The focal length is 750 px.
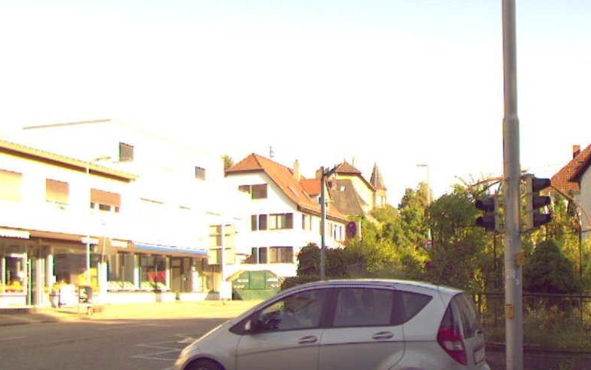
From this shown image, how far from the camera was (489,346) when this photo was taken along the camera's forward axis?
26.1 ft

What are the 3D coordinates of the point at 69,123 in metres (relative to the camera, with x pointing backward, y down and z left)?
(-44.39, -3.31, 12.90)

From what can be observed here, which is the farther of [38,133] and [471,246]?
[38,133]

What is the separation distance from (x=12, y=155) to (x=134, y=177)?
867 cm

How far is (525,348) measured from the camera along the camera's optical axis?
463 inches

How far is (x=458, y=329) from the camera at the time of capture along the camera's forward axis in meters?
7.78

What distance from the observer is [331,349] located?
8086 millimetres

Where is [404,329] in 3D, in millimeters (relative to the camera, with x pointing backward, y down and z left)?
(-7910, 1503, -1186)

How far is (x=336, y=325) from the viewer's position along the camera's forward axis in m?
8.23

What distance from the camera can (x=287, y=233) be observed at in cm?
6911

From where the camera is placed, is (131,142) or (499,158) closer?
(499,158)

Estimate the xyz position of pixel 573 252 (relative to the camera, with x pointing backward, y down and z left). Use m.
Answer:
(-19.18, 1.69, -7.37)

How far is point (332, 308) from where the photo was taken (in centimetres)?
842

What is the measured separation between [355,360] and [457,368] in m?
1.11

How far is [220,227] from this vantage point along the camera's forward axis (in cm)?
4277

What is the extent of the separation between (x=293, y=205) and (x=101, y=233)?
1219 inches

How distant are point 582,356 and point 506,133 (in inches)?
144

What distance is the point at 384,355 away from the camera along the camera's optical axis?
7856 mm

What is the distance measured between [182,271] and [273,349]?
47.7 meters

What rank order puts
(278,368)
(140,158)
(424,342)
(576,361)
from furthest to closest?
(140,158)
(576,361)
(278,368)
(424,342)

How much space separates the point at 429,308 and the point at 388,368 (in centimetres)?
80

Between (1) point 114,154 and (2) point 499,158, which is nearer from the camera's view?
(2) point 499,158

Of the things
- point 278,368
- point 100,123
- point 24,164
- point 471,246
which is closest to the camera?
point 278,368
